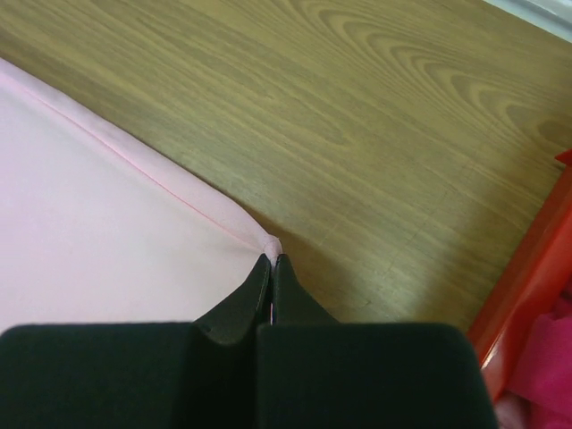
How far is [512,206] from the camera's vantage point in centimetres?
22.8

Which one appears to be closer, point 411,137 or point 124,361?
point 124,361

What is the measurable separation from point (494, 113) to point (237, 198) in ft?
0.61

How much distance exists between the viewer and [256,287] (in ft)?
0.35

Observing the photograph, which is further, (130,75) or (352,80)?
(130,75)

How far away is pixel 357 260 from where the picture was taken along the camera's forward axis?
238 millimetres

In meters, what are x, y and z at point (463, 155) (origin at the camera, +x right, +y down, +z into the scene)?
(0.118, -0.041, 0.235)

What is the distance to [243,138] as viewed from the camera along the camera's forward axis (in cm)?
25.8

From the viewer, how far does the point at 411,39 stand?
249mm

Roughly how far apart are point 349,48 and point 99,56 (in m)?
0.20

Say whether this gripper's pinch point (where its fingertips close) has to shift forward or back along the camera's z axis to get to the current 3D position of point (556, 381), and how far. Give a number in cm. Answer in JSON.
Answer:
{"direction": "back", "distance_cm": 2.1}

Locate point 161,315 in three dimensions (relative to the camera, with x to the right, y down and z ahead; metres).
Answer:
(-0.089, 0.069, 0.243)

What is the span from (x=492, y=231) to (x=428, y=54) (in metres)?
0.13

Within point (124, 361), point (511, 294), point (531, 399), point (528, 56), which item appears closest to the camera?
point (124, 361)

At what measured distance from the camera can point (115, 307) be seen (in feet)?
0.82

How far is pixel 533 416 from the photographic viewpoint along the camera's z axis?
13.8 centimetres

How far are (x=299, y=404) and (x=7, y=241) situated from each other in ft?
1.06

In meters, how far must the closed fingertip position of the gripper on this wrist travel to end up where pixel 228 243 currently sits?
0.10

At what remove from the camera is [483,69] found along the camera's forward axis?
240 mm

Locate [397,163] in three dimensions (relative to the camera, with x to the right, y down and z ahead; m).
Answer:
(0.075, -0.037, 0.241)

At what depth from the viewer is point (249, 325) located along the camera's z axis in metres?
0.08

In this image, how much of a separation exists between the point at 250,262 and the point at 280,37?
16.9cm

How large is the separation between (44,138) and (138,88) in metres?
0.08

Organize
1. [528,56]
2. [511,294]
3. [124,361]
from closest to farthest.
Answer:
[124,361], [511,294], [528,56]

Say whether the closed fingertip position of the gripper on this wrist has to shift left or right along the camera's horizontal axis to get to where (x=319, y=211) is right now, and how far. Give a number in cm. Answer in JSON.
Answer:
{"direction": "right", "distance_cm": 2.8}

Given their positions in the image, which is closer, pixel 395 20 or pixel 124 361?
pixel 124 361

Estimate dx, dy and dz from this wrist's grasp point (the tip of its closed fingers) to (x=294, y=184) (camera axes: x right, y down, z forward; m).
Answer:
(0.010, -0.042, 0.100)
